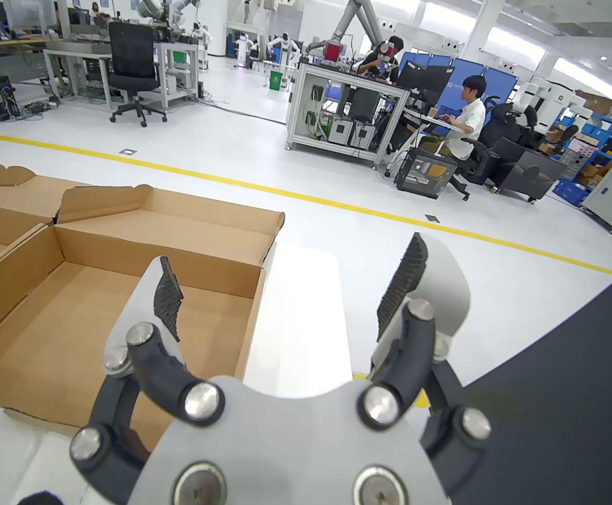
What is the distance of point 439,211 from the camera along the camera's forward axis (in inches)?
98.24

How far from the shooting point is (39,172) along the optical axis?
5.109 ft

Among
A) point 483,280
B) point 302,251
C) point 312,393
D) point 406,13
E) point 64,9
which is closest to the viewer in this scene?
point 312,393

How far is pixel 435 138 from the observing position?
270.5 centimetres

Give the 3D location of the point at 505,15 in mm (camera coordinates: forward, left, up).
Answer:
(4227, -4140, 4857)

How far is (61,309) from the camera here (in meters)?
0.29

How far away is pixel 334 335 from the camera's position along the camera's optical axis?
0.35m

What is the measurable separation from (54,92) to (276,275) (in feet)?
14.76

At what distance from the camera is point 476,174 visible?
310.7cm

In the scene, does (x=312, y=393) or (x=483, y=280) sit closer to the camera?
(x=312, y=393)

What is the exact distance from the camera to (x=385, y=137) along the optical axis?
109.63 inches

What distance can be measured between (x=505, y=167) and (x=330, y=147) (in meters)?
2.59

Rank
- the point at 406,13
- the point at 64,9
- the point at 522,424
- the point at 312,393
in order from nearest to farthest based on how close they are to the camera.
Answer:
1. the point at 312,393
2. the point at 522,424
3. the point at 64,9
4. the point at 406,13

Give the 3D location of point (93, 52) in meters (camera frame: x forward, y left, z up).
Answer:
(2.420, 2.563, 2.406)

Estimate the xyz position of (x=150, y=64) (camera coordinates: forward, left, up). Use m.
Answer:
(2.440, 1.792, 2.152)

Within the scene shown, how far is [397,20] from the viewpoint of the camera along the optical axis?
472.0 centimetres

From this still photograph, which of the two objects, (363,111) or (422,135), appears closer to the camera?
(422,135)

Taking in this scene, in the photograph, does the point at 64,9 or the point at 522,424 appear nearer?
the point at 522,424

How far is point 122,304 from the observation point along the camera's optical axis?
31.5cm

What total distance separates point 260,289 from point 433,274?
24.2 centimetres

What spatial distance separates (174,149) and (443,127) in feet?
10.03

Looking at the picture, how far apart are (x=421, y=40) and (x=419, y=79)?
3621 mm

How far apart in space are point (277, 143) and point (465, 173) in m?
2.67
